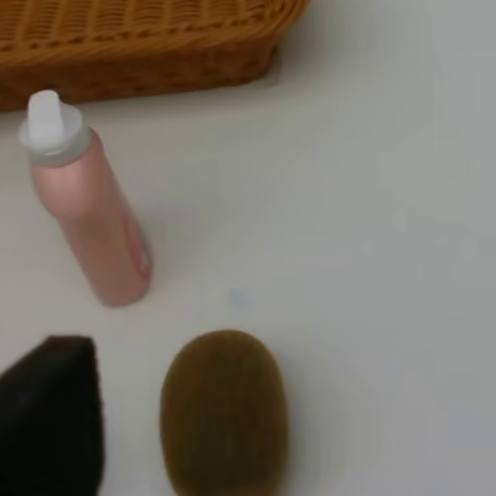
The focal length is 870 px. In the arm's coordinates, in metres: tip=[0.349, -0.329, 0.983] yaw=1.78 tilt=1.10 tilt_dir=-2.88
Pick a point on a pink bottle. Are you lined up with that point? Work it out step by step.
Pink bottle: at (72, 172)
Going straight down, the gripper lands: below the image
Gap right in the image ≈ -0.141 m
Gap up in the image ≈ 0.182 m
Image right, in the arm's axes = (cos(yaw), sin(yaw)) = (cos(1.78), sin(1.78)) = (-0.208, 0.978)
Image up, in the arm's axes = (-sin(yaw), cos(yaw)) = (-0.978, -0.208)
Move = gap right × image right + gap up × image up = -0.141 × (-0.208, 0.978) + 0.182 × (-0.978, -0.208) = (-0.149, -0.176) m
New position = tip + move = (0.349, -0.329) + (-0.149, -0.176) = (0.200, -0.505) m
Distance to move = √((-0.149)² + (-0.176)²) = 0.231 m
Lined up (within 0.02 m)? 0.231 ≥ 0.02, so no
